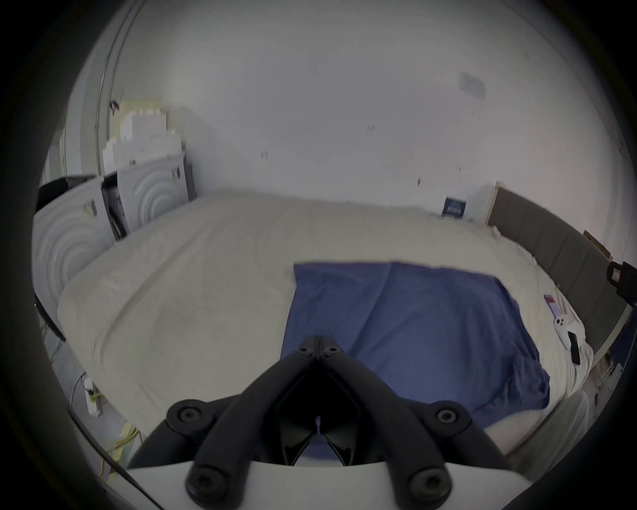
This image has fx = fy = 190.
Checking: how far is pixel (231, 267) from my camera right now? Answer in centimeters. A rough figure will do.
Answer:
Its depth is about 46 centimeters.
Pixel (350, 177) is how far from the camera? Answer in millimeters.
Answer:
About 1063 millimeters.
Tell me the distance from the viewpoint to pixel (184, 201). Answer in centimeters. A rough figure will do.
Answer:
I'd say 107 centimeters.
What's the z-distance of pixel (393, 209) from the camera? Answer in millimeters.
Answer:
I'd say 1001 millimeters.
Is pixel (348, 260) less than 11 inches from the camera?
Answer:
nope
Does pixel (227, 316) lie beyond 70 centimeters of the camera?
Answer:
nope
